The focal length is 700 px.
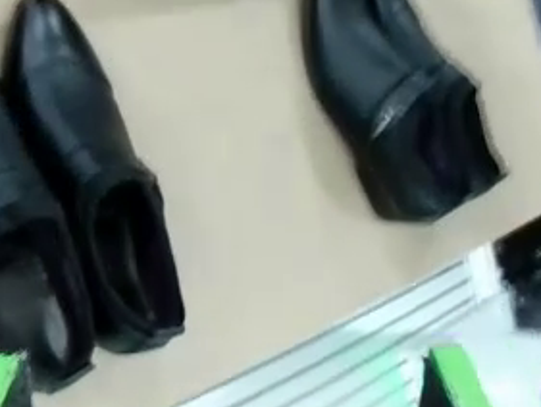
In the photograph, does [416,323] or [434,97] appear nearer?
[434,97]

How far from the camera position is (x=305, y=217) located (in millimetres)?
657

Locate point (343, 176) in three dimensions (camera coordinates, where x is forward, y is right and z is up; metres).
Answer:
(0.693, 0.073, 0.027)

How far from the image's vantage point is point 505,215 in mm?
869

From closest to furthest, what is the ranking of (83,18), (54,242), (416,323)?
1. (54,242)
2. (83,18)
3. (416,323)

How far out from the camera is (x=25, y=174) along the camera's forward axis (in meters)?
0.408

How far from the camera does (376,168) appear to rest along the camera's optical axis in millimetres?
669

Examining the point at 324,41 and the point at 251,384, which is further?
the point at 251,384

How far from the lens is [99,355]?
0.516 meters

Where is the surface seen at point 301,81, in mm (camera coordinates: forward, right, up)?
(672, 31, 118)

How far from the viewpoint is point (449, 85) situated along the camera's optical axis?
0.666 meters

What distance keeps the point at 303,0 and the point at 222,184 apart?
0.722 ft

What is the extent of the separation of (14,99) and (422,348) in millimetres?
675

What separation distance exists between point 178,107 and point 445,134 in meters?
0.266

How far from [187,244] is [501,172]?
13.55 inches

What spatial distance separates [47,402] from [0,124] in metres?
0.208

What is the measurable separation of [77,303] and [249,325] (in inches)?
8.60

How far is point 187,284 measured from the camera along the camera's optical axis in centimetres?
57.1

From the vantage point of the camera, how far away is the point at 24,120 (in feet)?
1.493

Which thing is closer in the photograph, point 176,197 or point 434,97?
point 176,197

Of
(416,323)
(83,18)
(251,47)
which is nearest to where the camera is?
(83,18)

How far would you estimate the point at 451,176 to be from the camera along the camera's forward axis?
2.190 ft

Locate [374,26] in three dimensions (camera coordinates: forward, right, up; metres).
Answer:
(0.676, 0.105, 0.176)
